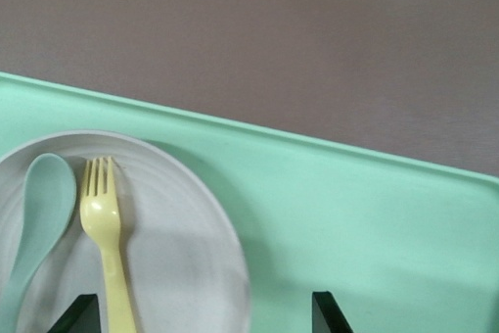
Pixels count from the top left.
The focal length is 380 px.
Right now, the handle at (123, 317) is 10.0 cm from the gripper tips.
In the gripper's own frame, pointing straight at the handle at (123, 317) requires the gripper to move down.
